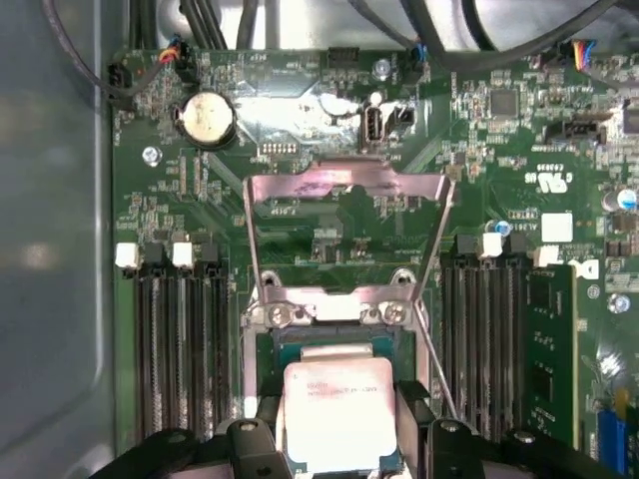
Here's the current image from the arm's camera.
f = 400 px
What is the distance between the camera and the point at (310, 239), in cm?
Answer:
16.4
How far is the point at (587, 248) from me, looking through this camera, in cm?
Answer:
16.8
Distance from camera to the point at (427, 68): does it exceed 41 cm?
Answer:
No
